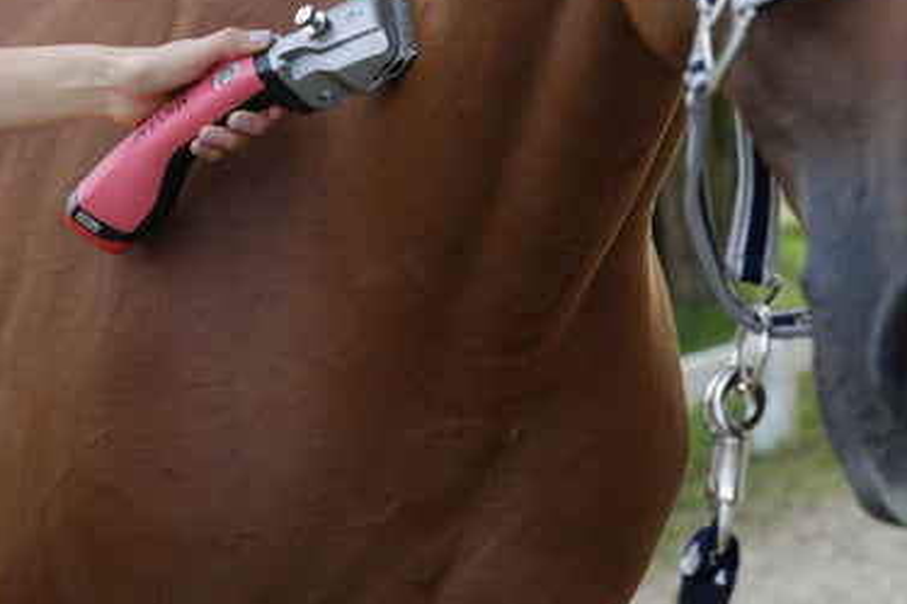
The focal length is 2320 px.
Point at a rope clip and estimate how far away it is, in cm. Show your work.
Position in the image: (733, 423)
Edge pixels: (719, 554), (757, 306)
Apparent size = √((757 − 719)² + (554 − 306)²) = 251 px
Physical size ≈ 12.9 cm
Depth = focal length × physical size / apparent size = 2320 × 12.9 / 251 = 119.2 cm
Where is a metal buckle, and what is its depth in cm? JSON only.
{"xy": [706, 42], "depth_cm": 100.0}
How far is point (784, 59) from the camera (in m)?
0.99
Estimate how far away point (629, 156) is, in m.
1.17
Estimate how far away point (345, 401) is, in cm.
119.9
